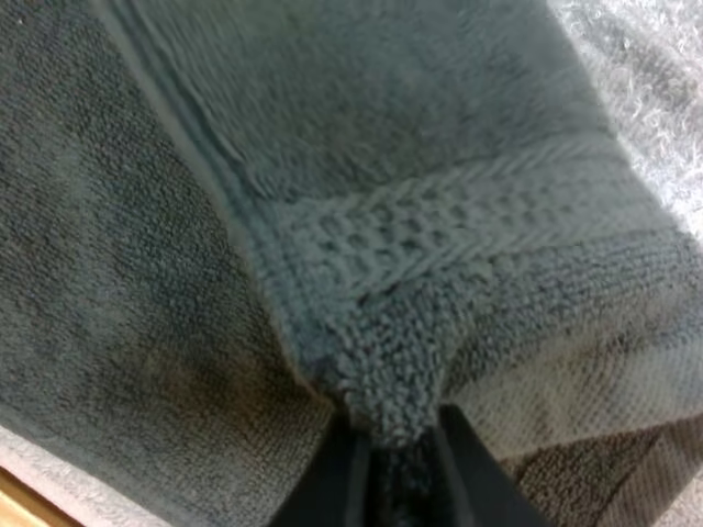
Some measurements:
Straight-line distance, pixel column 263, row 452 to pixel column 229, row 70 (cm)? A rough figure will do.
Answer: 10 cm
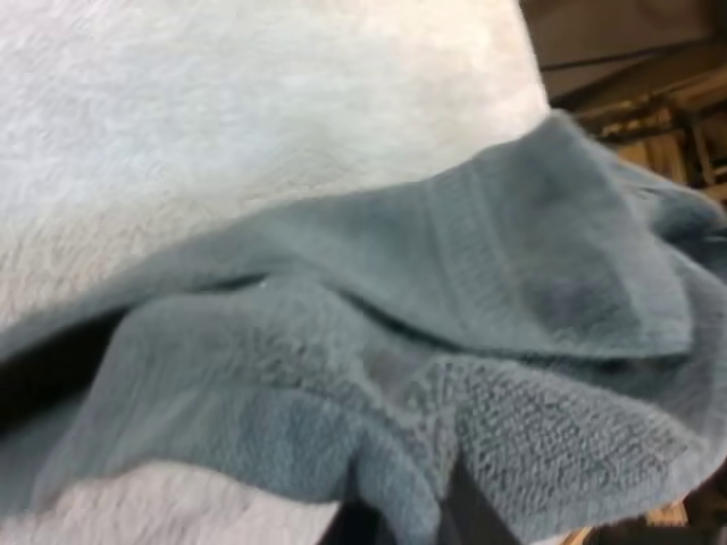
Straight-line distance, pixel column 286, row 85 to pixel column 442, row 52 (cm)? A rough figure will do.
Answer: 15 cm
